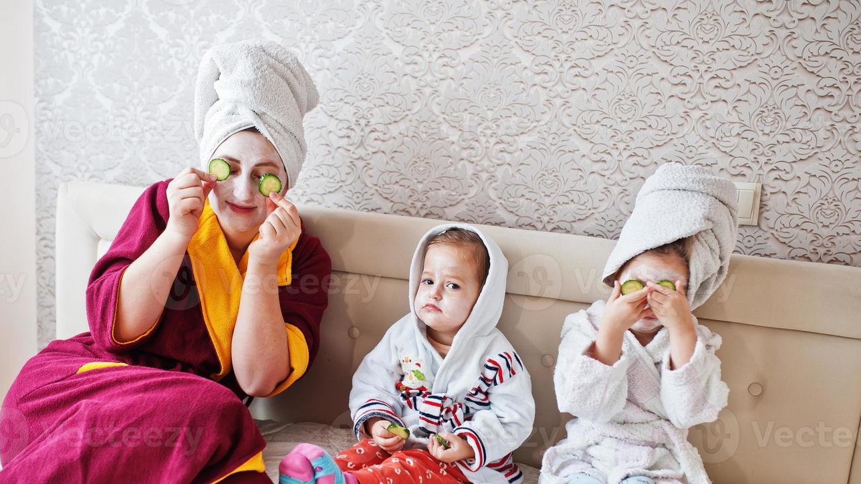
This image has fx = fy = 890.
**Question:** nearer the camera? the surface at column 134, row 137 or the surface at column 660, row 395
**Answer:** The surface at column 660, row 395 is in front.

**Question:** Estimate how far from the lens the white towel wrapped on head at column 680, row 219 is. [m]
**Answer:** It's roughly 1.63 metres from the lens.

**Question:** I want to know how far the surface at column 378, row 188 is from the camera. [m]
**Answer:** Looks like 2.06 metres.

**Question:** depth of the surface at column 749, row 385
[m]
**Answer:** Roughly 1.78 metres.

